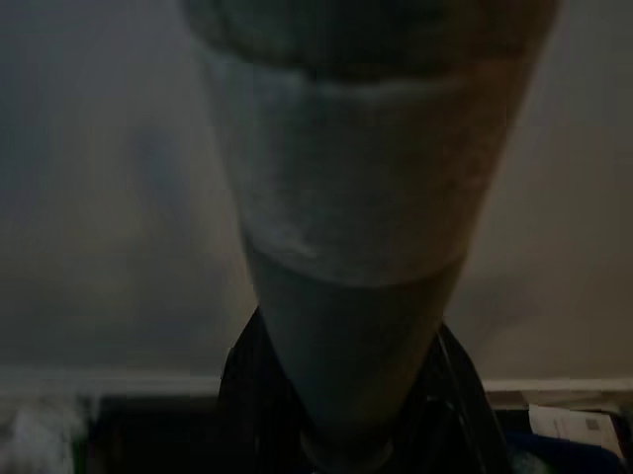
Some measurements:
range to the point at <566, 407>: 0.53 meters
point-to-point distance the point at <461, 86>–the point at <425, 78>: 0.01 meters
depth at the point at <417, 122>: 0.06 meters
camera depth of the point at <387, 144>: 0.06 meters
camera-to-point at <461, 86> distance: 0.07 meters
